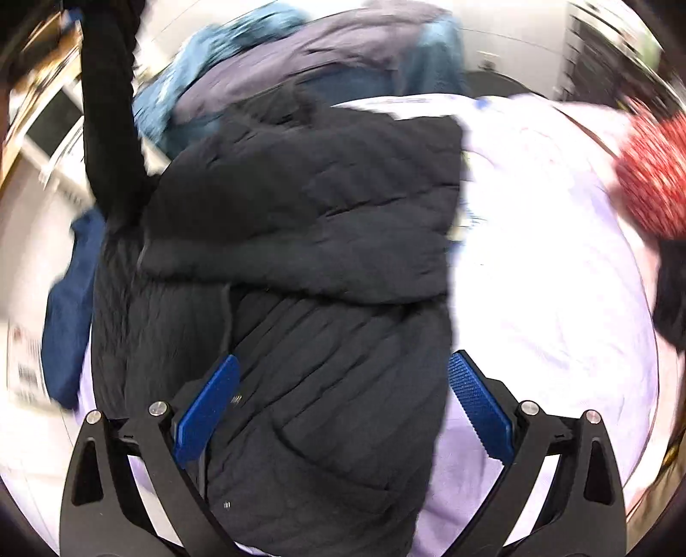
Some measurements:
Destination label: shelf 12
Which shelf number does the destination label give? The label gives shelf 12.
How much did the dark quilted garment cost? The photo can't tell us what it cost.
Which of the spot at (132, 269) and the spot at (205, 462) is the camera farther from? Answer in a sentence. Of the spot at (132, 269) and the spot at (205, 462), the one sitting further away is the spot at (132, 269).
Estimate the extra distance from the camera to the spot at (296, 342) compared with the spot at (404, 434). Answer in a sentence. From the viewpoint, the spot at (296, 342) is farther than the spot at (404, 434) by approximately 0.061 m.
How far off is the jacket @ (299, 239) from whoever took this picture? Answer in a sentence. As far as I can tell, the jacket @ (299, 239) is 0.264 m from the camera.
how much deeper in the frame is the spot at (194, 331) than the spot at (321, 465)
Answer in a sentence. Relative to the spot at (321, 465), the spot at (194, 331) is further back by 0.096 m.
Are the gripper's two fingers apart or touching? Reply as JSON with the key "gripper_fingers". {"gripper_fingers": "apart"}
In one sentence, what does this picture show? A gripper with blue pads is held over a dark quilted garment lying on a pale pink and lilac surface, with other fabrics around it.
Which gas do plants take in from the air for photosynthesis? Plants take in carbon dioxide.
